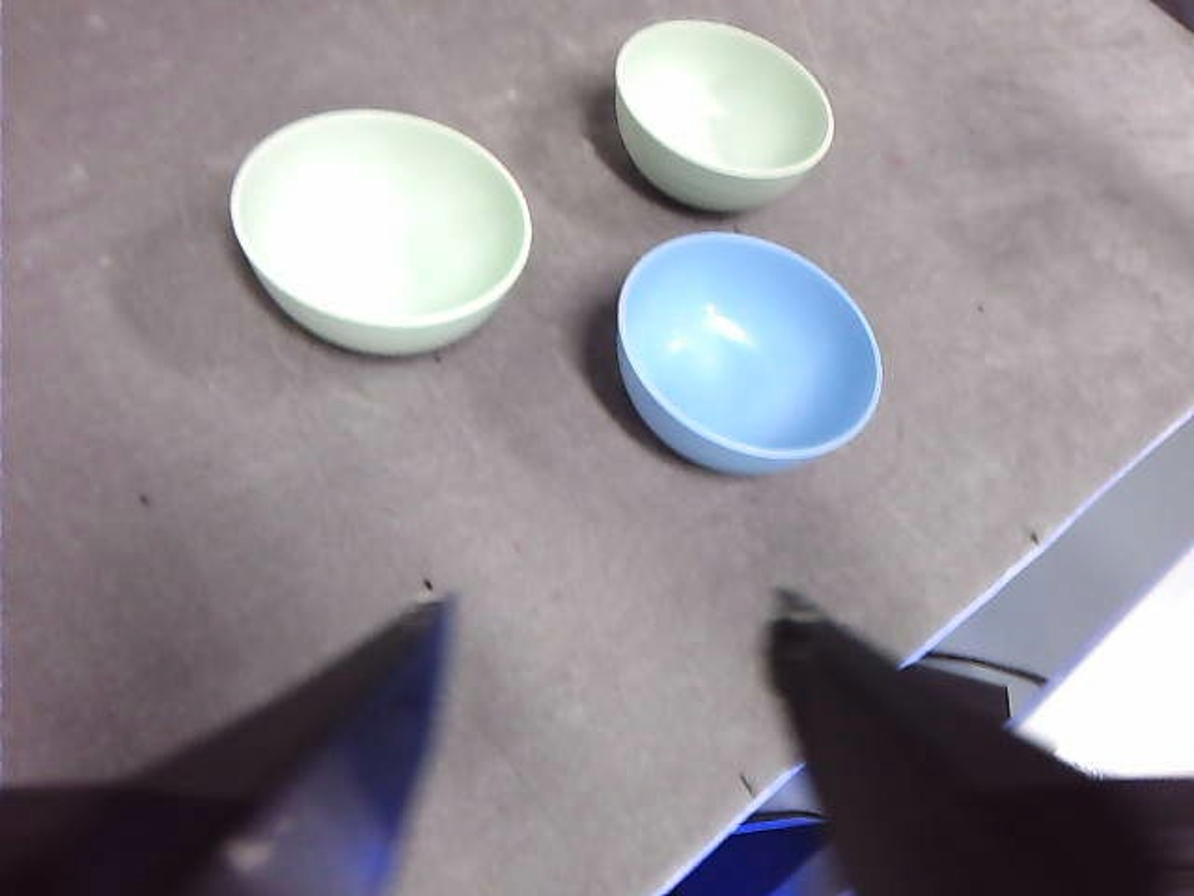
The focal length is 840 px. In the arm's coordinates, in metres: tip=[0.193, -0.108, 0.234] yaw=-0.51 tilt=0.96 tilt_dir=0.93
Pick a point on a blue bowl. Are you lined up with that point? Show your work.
Blue bowl: pixel (752, 350)
Going straight down, the gripper lands at: (495, 857)
Offset right in the picture ≈ 0.122 m
Offset up in the picture ≈ 0.257 m
Picture right, in the arm's axes = (cos(yaw), sin(yaw)) = (cos(-0.51), sin(-0.51)) = (0.873, -0.488)
Picture up, in the arm's axes = (-sin(yaw), cos(yaw)) = (0.488, 0.873)
Move = offset right × picture right + offset up × picture up = 0.122 × (0.873, -0.488) + 0.257 × (0.488, 0.873) = (0.232, 0.165) m
Target = tip + move = (0.193, -0.108) + (0.232, 0.165) = (0.425, 0.057) m
Distance to move = √(0.232² + 0.165²) = 0.285 m
Lined up (within 0.02 m)? 0.285 ≥ 0.02, so no
